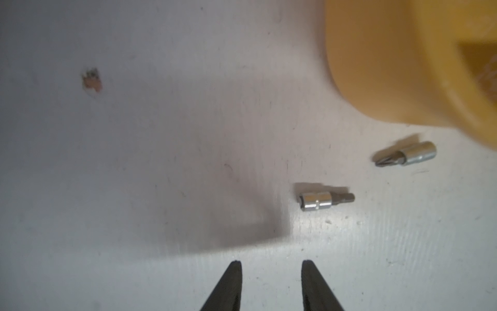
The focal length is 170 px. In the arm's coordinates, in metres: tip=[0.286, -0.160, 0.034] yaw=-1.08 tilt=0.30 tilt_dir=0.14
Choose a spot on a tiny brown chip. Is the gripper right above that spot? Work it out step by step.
Tiny brown chip: at (92, 82)
Where the gripper would land: (254, 242)
Offset right in the picture ≈ -0.079 m
Offset up in the picture ≈ 0.088 m
Picture right, in the arm's axes = (cos(yaw), sin(yaw)) = (cos(-1.08), sin(-1.08)) = (0.471, -0.882)
Picture up, in the arm's axes = (-sin(yaw), cos(yaw)) = (0.882, 0.471)
Move = offset right × picture right + offset up × picture up = -0.079 × (0.471, -0.882) + 0.088 × (0.882, 0.471) = (0.040, 0.111) m
New position = tip + move = (0.286, -0.160) + (0.040, 0.111) = (0.326, -0.049) m
Distance to move = √(0.040² + 0.111²) = 0.118 m
Lined up (within 0.02 m)? 0.118 ≥ 0.02, so no
